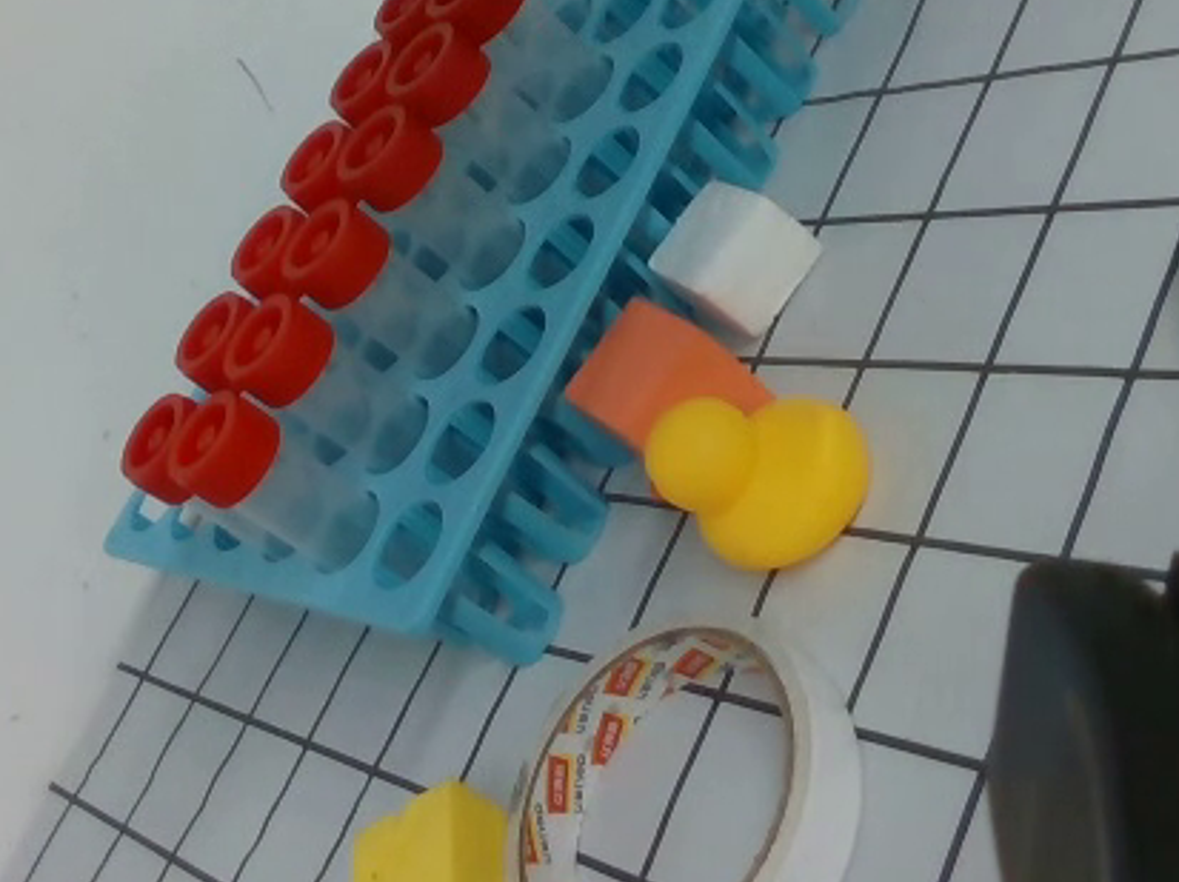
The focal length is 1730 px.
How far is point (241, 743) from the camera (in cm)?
56.4
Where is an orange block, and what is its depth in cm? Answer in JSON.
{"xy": [655, 363], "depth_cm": 45.7}
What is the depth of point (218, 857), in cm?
53.6
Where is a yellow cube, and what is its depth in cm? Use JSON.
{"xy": [426, 857], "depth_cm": 41.0}
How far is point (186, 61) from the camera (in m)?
0.690
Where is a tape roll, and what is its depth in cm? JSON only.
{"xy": [800, 863], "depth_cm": 36.0}
